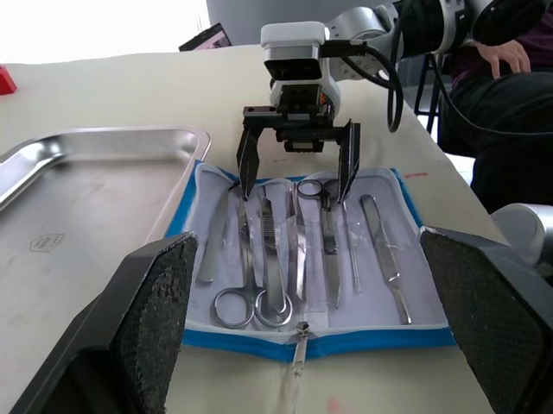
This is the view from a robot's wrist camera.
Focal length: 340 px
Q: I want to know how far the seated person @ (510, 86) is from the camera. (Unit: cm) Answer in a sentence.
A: The camera is separated from the seated person @ (510, 86) by 81.7 cm.
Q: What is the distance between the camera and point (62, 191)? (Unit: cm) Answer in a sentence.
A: Point (62, 191) is at a depth of 33.1 cm.
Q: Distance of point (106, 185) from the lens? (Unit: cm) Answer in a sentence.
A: The camera's distance to point (106, 185) comes out to 33.0 cm.
